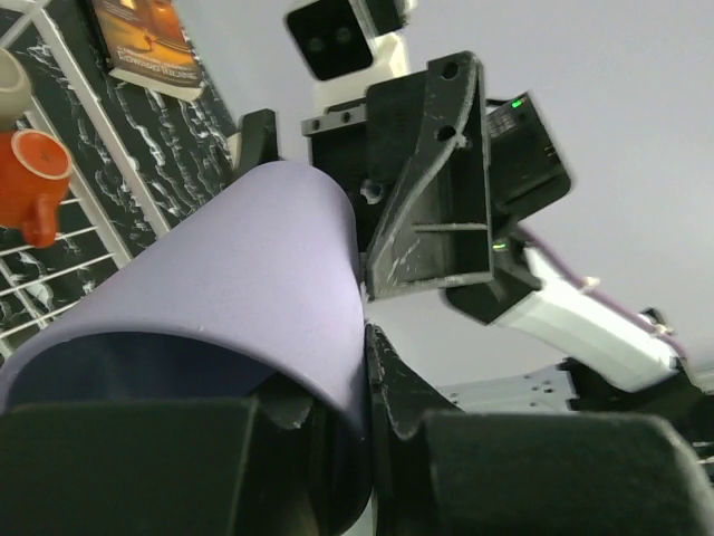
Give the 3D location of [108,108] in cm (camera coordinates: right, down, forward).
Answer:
(-28.4, -18.6, 49.0)

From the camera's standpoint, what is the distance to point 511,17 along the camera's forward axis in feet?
2.052

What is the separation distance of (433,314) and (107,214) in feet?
1.910

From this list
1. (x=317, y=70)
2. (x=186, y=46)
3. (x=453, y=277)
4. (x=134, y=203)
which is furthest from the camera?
(x=186, y=46)

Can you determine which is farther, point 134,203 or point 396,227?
point 134,203

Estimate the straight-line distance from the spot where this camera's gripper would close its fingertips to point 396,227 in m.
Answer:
0.039

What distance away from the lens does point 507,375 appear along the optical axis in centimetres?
84.3

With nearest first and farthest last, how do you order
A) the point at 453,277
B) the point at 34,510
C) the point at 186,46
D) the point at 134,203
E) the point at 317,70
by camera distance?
the point at 34,510 → the point at 453,277 → the point at 317,70 → the point at 134,203 → the point at 186,46

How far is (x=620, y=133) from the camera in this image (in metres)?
0.642

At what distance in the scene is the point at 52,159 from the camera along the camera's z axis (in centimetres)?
30.3

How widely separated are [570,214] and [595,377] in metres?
0.340

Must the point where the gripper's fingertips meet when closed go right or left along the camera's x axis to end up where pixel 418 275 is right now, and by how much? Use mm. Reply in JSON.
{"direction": "right", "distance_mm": 25}

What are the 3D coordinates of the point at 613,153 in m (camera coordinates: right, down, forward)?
(0.386, -0.180, 0.655)

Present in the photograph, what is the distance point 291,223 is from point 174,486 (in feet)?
0.331

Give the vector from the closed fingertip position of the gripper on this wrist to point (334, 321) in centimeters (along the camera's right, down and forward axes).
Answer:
(-0.4, -0.8, -4.7)

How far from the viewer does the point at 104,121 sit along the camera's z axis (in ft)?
1.127

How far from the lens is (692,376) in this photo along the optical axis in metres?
0.393

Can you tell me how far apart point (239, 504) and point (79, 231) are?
453 millimetres

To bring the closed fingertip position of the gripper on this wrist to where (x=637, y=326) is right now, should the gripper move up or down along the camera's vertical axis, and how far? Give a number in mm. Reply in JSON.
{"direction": "down", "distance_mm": 30}

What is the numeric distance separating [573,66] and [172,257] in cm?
70.5

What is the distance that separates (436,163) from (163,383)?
0.126 meters

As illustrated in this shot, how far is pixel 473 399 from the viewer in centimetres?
81.1

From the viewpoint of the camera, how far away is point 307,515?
2.73 inches

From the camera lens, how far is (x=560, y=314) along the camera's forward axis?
13.92 inches

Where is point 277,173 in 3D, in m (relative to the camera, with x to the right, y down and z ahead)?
(-0.031, -0.038, 0.167)

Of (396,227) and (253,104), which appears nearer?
(396,227)

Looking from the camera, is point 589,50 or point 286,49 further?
point 286,49
